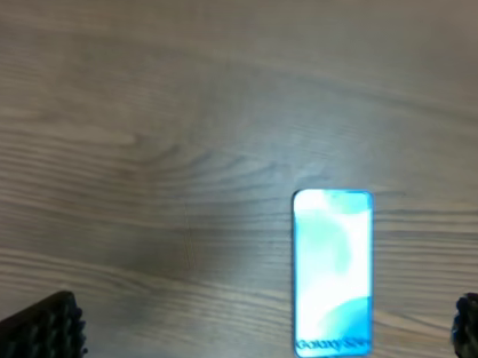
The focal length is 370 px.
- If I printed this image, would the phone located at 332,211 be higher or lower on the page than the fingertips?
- Higher
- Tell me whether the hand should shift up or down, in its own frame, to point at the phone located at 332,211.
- Down
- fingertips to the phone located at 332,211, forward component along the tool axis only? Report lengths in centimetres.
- 23.4 centimetres
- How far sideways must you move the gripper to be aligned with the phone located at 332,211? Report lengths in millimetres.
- Right 70 millimetres
